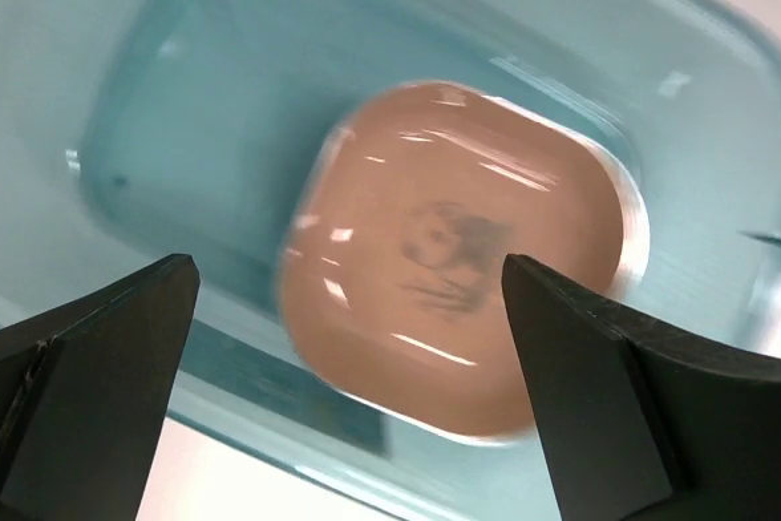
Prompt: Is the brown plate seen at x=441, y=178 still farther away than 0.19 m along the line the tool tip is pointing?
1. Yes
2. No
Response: 2

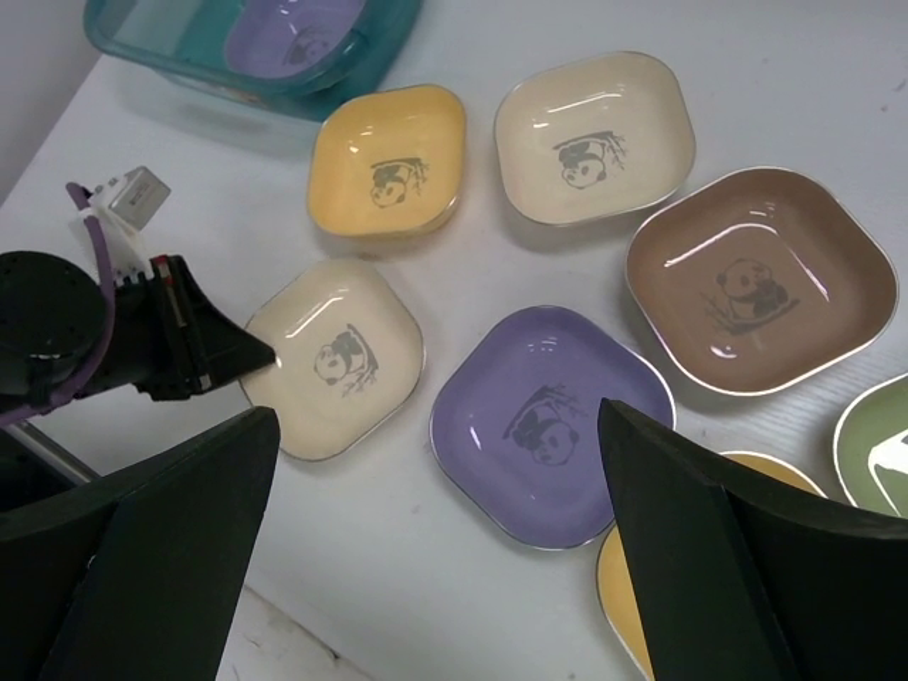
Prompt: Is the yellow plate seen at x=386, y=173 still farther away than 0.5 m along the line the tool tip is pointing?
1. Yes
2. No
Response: 2

